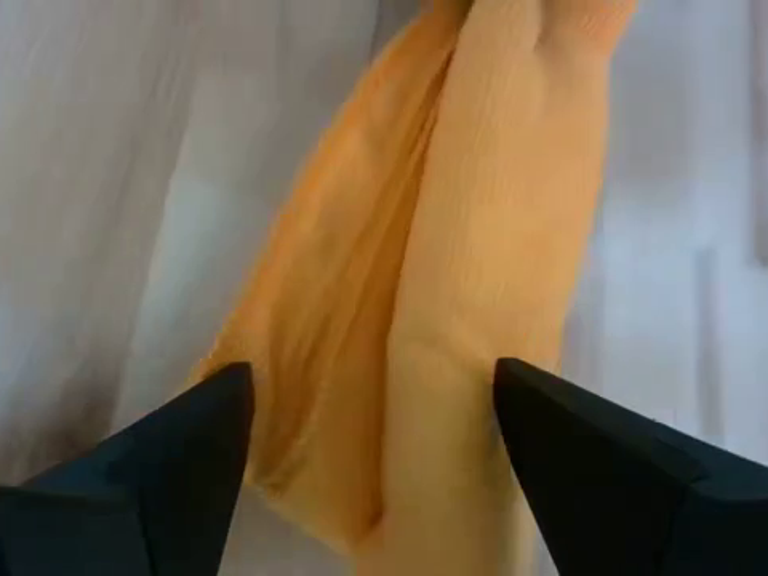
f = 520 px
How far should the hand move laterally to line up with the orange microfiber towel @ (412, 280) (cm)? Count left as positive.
-1.0

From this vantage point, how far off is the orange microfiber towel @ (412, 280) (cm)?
11.9

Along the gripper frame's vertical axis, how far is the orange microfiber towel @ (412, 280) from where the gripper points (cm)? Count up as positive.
1.7

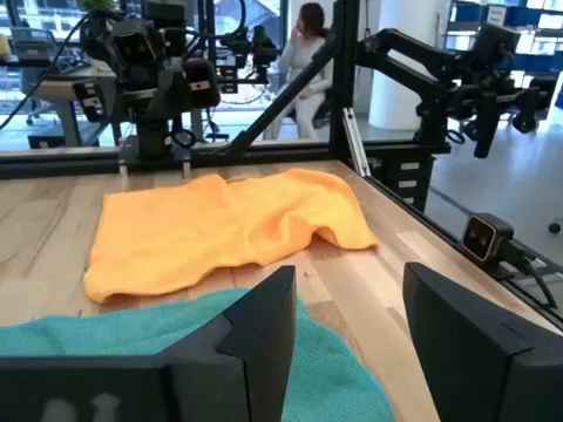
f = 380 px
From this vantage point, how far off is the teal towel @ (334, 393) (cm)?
26.5

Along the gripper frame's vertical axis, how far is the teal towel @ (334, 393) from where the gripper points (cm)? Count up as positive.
-15.3

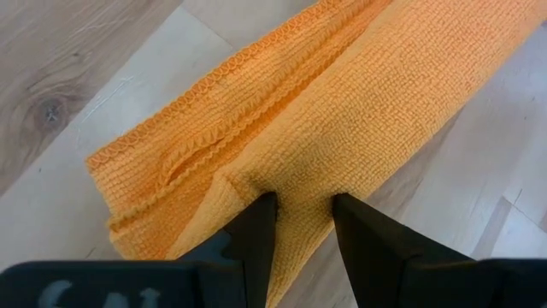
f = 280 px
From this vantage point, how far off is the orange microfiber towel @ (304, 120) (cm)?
9.9

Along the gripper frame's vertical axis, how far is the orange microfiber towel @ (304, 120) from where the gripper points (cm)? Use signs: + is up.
3.4

